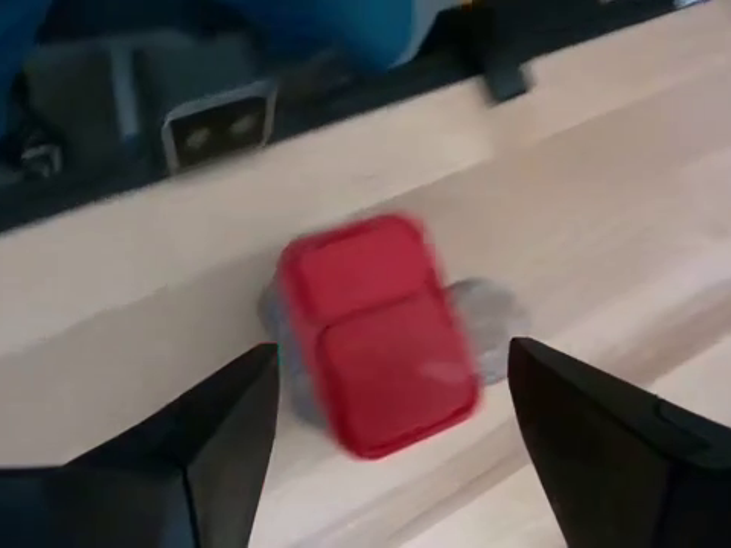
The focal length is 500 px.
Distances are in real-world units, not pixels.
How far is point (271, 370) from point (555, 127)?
24.0cm

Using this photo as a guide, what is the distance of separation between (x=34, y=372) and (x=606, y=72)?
12.92 inches

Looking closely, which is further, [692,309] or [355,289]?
[692,309]

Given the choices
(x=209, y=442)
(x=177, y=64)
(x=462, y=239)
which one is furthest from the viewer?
(x=462, y=239)

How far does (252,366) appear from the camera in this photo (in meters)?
0.089

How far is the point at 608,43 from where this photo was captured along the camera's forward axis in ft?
0.980

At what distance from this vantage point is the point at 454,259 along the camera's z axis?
0.791 feet

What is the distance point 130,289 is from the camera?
0.195 meters

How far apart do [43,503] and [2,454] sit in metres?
0.183

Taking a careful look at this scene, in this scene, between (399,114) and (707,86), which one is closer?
(399,114)

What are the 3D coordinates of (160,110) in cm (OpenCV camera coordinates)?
(-7.0, -5.6, 16.4)

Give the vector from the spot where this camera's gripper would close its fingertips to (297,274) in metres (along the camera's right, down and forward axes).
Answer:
(-0.024, -0.018, 0.027)

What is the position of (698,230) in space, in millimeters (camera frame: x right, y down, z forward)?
(190, -25, 291)

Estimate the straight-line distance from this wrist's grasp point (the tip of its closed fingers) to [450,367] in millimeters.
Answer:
40

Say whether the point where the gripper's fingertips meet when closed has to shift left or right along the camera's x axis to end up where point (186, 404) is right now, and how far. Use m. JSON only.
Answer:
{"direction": "left", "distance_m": 0.032}

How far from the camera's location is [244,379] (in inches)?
3.23

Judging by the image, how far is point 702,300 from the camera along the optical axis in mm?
282

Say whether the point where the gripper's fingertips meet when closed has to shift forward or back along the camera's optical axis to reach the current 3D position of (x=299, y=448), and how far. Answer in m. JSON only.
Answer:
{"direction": "forward", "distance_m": 0.094}

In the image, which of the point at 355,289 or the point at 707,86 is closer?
the point at 355,289

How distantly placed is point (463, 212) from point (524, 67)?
91 millimetres

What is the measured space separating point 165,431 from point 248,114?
148 millimetres

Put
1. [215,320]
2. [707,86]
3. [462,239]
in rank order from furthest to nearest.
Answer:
[707,86] → [462,239] → [215,320]

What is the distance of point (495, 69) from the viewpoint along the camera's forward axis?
26.3 cm

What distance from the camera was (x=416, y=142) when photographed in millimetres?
247

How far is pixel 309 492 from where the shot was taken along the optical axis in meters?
0.201

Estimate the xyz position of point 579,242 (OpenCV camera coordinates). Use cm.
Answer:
(11.2, -1.6, 26.5)

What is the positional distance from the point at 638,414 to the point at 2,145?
0.779 ft
